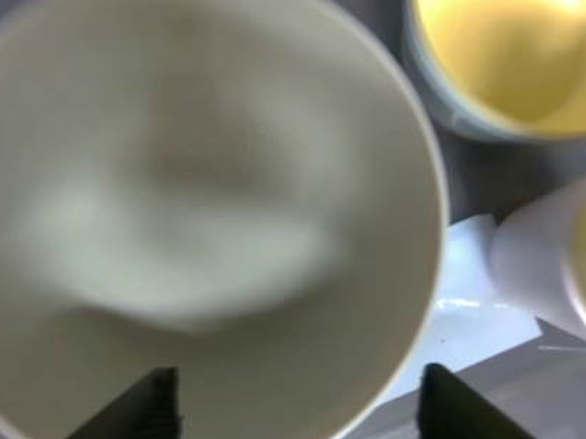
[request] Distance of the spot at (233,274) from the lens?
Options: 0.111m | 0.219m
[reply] 0.219m
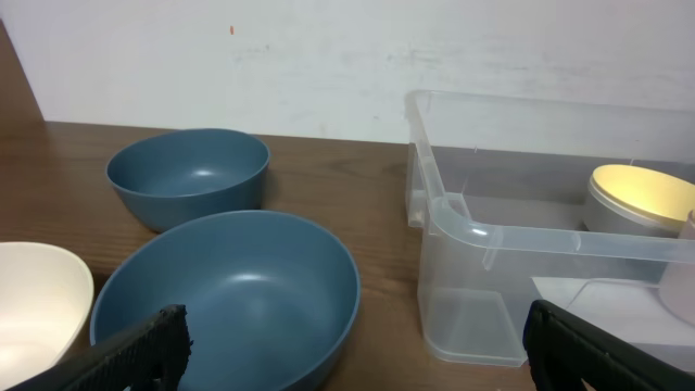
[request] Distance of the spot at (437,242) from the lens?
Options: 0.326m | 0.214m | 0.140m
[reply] 0.214m
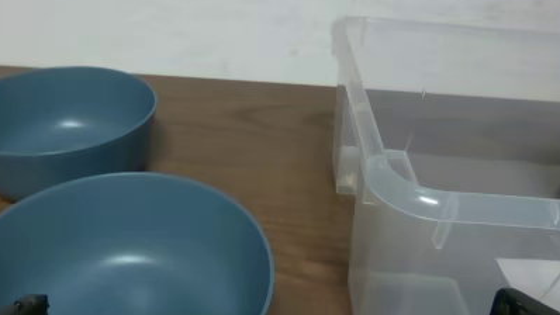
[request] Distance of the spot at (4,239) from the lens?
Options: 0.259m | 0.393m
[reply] 0.259m
